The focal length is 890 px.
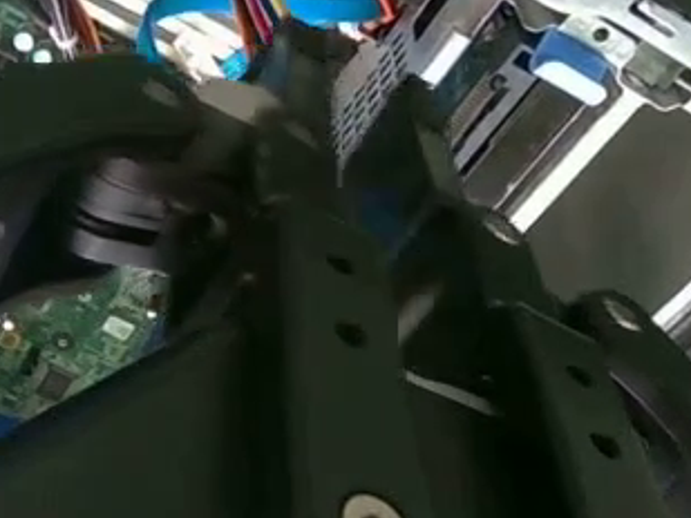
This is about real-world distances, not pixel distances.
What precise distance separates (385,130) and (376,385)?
0.241 ft

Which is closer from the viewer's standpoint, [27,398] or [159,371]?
[159,371]

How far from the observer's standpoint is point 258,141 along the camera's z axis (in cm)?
12.3

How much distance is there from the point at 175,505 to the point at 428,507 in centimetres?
2.0

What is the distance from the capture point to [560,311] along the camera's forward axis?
123mm

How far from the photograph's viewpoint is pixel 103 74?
10.7cm

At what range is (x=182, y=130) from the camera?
112mm

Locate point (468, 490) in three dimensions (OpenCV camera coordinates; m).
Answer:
(0.012, 0.022, 0.088)

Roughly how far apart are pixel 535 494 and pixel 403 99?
8.0 centimetres

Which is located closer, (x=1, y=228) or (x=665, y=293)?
(x=1, y=228)

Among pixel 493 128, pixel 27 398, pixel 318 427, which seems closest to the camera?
pixel 318 427

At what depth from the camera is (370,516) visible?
7.0 cm

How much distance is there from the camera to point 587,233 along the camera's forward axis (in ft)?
0.980

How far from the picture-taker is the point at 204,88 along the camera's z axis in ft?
0.398

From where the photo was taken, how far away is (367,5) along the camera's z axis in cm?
24.3

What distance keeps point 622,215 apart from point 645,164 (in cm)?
1.8

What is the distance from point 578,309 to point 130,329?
337mm

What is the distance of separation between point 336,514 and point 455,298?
5.4 centimetres

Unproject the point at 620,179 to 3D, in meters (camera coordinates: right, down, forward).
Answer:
(0.089, -0.026, 0.294)

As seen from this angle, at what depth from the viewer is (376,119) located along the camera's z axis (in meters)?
0.151

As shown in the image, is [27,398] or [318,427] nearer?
[318,427]

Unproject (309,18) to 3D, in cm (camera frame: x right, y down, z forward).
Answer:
(-1.0, -6.4, 23.1)

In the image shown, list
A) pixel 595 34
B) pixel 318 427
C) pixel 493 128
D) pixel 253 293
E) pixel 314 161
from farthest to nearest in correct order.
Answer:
pixel 493 128, pixel 595 34, pixel 314 161, pixel 253 293, pixel 318 427
